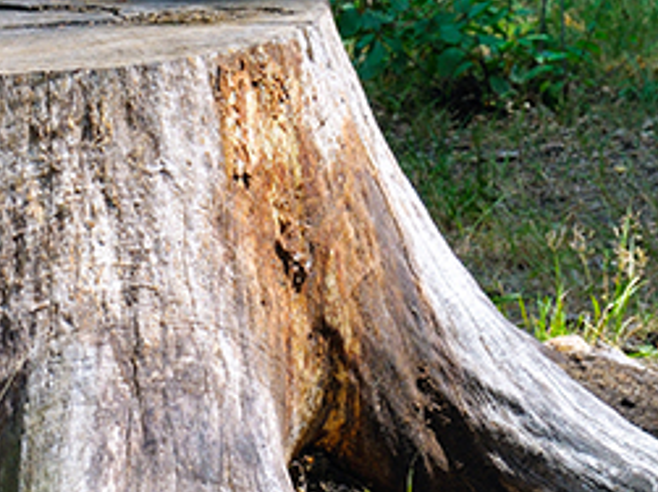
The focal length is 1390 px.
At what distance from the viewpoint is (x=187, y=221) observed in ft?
7.48

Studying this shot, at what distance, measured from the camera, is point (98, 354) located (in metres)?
2.21

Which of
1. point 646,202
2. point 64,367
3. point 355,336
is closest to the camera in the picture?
point 64,367

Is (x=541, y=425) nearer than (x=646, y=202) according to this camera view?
Yes

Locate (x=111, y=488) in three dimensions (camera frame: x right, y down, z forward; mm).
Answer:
(-341, 380, 2169)

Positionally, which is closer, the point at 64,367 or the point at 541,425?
the point at 64,367

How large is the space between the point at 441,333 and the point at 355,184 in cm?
33

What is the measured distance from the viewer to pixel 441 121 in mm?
5347

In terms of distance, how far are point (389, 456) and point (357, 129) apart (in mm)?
615

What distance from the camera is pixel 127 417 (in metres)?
2.20

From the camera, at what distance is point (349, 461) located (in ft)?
8.76

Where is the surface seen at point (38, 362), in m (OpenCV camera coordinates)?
(-0.46, 0.19, 2.19)

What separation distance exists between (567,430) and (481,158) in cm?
241

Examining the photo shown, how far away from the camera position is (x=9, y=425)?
220 cm

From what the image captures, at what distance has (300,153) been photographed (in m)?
2.46

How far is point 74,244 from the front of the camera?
2208mm

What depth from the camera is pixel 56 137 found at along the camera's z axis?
220 cm

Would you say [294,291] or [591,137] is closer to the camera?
[294,291]

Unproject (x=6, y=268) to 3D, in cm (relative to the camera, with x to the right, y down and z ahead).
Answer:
(-52, 4, 219)

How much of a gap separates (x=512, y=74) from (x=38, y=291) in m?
3.39

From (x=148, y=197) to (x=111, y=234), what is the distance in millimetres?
86

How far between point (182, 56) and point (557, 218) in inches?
98.7

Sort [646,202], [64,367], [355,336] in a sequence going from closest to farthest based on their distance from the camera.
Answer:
1. [64,367]
2. [355,336]
3. [646,202]
